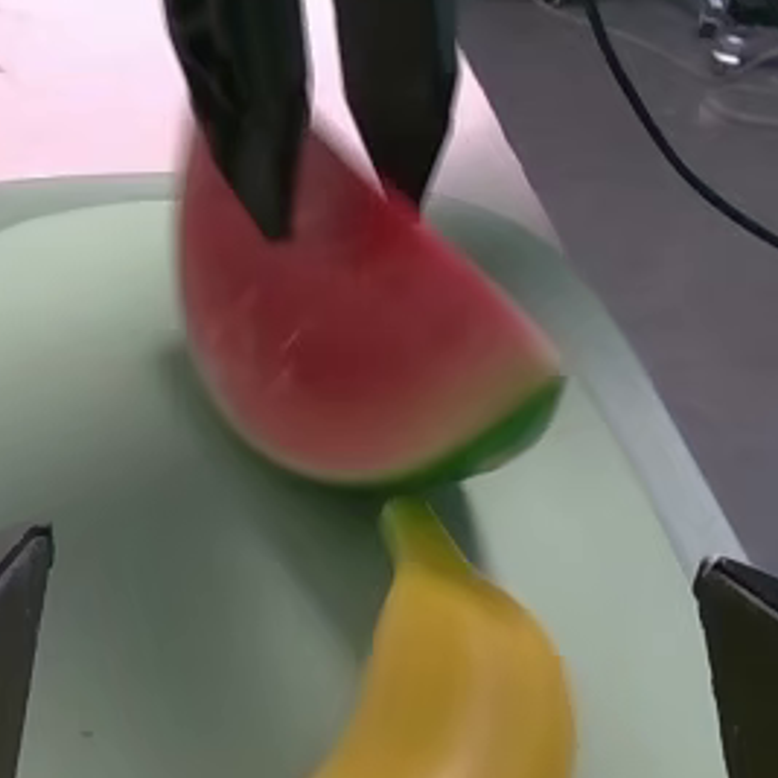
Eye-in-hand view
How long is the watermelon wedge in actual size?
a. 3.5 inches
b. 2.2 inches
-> a
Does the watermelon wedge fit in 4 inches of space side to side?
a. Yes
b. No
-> a
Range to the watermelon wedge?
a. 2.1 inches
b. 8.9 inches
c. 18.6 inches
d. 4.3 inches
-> b
